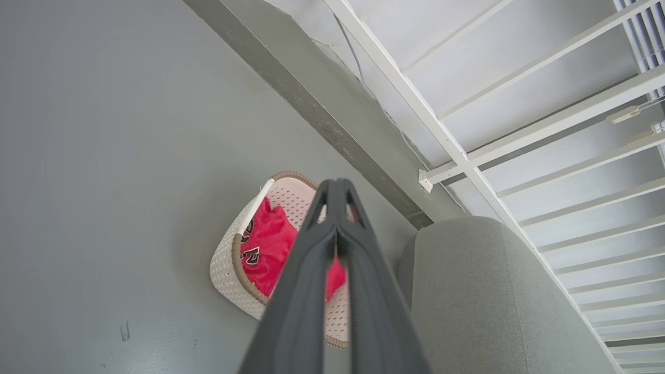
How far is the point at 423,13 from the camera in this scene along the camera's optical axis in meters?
0.865

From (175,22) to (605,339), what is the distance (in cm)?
235.6

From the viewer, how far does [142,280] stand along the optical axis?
0.385 m

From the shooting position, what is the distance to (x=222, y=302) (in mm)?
452

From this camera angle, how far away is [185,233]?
45.2cm

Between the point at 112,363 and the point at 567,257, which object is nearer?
the point at 112,363

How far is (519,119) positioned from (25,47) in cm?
131.2

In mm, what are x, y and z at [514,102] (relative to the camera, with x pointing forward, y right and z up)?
(961, 648, 301)

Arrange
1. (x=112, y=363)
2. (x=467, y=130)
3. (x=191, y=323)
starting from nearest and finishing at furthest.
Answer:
(x=112, y=363) → (x=191, y=323) → (x=467, y=130)

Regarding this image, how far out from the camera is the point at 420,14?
86.6cm

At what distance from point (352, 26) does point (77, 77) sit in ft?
2.026

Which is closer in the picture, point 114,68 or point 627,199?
point 114,68

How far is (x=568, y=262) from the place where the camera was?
1.200 meters

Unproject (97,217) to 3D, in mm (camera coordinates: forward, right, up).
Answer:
(374, -336, -44)

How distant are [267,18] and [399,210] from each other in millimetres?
734

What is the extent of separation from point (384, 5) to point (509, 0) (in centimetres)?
39.9

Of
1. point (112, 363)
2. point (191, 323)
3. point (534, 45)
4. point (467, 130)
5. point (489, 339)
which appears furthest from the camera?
point (467, 130)

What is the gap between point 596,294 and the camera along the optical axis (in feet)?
4.122

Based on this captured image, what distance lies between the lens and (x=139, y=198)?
42.2 cm

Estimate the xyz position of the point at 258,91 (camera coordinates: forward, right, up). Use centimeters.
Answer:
(70.7, -19.6, 25.4)

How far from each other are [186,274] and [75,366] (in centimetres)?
16.4

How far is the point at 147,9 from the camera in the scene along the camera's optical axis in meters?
0.554
